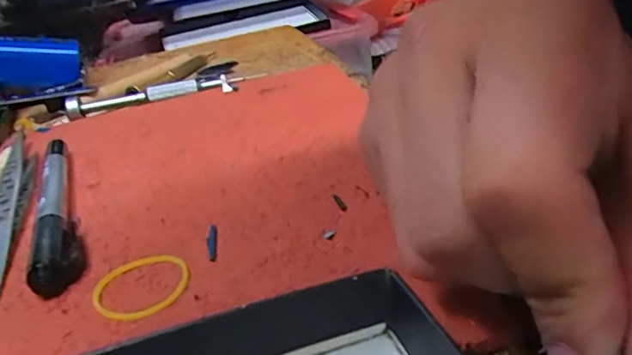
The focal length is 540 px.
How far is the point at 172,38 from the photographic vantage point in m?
0.581

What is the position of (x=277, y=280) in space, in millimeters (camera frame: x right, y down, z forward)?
(-11, 31, 163)

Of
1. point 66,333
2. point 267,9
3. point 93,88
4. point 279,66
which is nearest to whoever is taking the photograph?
point 66,333

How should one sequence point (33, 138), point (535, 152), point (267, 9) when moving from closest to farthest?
1. point (535, 152)
2. point (33, 138)
3. point (267, 9)

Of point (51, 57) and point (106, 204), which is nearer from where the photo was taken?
point (106, 204)

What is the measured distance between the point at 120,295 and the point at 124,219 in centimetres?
4.9

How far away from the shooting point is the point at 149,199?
0.221 metres

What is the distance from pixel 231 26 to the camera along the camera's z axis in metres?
0.599

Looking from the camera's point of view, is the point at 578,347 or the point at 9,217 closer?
the point at 578,347

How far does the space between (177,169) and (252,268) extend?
0.092 metres

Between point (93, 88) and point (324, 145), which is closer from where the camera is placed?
point (324, 145)

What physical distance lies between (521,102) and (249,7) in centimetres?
53.0

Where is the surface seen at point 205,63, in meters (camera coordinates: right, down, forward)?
(-0.084, -0.088, 0.414)

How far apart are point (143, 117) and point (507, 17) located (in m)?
0.245

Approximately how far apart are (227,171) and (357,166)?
0.057 meters

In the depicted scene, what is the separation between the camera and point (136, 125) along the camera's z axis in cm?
30.3

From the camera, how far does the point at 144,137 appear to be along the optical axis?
0.284m

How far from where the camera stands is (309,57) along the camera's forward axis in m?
0.399

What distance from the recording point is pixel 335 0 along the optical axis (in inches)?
29.45

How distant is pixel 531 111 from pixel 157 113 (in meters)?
0.257

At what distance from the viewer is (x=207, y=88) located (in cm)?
34.1

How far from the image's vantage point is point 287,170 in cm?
22.7

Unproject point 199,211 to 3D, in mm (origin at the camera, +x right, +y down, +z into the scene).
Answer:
(-44, 13, 207)
